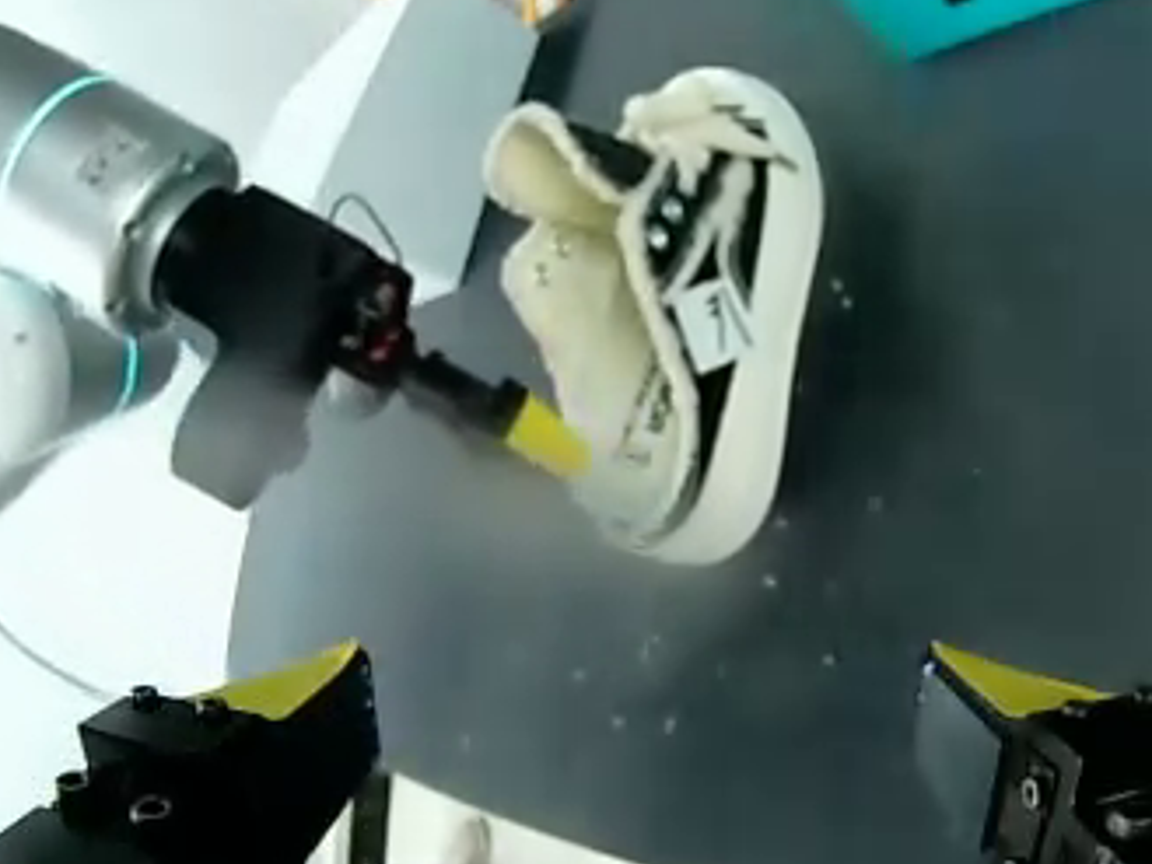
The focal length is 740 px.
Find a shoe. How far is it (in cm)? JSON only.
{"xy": [663, 295], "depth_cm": 29.3}
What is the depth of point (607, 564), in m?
0.37
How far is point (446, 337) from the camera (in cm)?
56.6
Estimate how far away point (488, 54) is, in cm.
61.3
